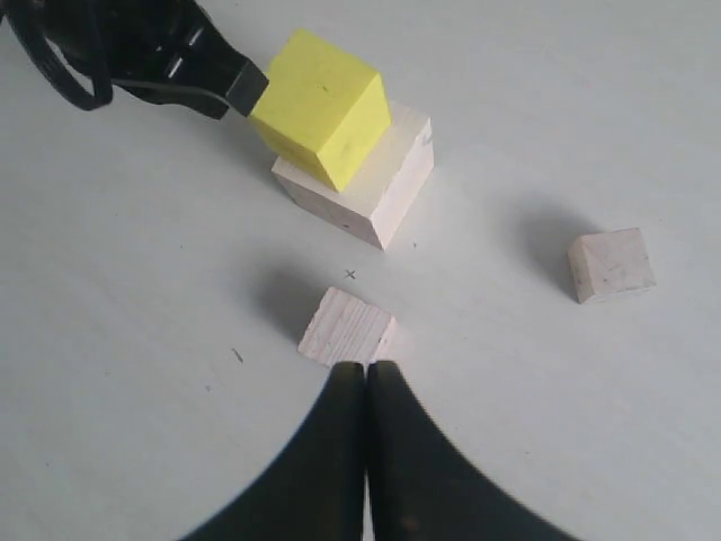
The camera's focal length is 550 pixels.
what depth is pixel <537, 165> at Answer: About 42.8 cm from the camera.
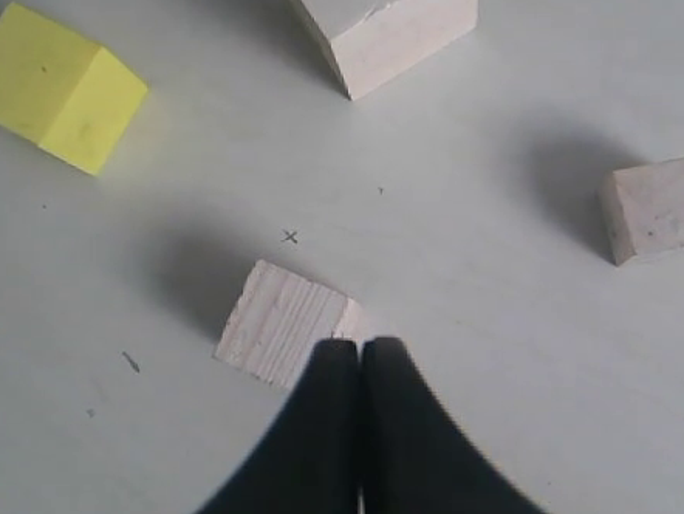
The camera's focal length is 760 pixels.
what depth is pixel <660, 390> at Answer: About 37.0 cm from the camera.
